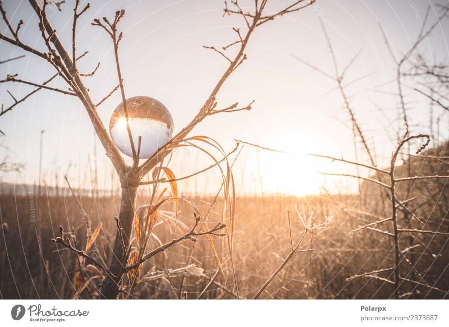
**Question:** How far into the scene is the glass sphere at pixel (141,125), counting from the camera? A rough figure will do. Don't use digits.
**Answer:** Fifteen inches.

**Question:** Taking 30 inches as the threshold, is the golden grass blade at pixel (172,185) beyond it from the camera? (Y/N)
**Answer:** N.

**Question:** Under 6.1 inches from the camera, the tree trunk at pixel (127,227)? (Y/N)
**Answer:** N.

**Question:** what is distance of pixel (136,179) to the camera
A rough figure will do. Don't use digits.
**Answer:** Fifteen inches.

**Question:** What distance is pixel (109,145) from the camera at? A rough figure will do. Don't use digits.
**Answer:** Fifteen inches.

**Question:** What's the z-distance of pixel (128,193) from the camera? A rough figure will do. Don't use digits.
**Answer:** Fifteen inches.

